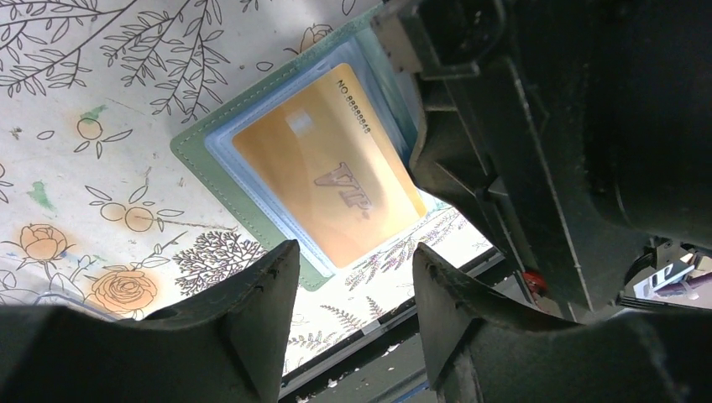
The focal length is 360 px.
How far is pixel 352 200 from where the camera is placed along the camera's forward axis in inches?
6.48

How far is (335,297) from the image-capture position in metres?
0.212

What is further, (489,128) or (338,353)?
(338,353)

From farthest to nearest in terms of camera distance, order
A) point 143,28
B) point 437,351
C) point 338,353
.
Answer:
point 338,353 > point 143,28 > point 437,351

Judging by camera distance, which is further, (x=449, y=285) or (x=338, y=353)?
(x=338, y=353)

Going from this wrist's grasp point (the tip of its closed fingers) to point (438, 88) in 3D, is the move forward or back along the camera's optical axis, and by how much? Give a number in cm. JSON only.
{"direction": "back", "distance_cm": 6.0}

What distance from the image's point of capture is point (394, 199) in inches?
6.75

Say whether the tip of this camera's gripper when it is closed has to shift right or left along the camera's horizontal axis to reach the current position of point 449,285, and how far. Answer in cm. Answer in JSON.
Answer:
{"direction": "right", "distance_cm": 2.7}

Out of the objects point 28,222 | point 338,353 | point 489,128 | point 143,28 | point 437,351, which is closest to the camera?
point 489,128

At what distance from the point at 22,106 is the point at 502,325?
0.166 m

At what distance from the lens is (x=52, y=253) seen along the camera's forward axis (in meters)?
0.155

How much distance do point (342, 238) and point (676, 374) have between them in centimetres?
14.7

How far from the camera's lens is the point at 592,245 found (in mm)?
72

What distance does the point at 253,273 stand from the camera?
10.6cm

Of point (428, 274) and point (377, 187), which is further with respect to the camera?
point (377, 187)

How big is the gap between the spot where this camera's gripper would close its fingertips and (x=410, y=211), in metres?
0.043

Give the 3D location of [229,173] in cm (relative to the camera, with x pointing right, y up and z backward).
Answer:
(-5.3, 1.3, -14.8)

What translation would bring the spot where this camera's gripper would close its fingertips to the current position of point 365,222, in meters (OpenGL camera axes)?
(0.006, 0.011, -0.024)

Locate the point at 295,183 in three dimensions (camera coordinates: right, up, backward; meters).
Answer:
(-0.026, 0.009, -0.153)

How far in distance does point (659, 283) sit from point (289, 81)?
0.340 m

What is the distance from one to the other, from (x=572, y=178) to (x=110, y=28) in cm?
14.4

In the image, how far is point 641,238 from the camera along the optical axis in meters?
0.083

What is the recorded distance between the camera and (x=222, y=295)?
89 millimetres

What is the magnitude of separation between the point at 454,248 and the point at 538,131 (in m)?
0.170

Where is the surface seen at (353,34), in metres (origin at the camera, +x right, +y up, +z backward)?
(-0.002, 0.066, -0.138)

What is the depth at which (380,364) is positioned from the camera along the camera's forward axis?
0.257 m

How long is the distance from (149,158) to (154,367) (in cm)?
11.9
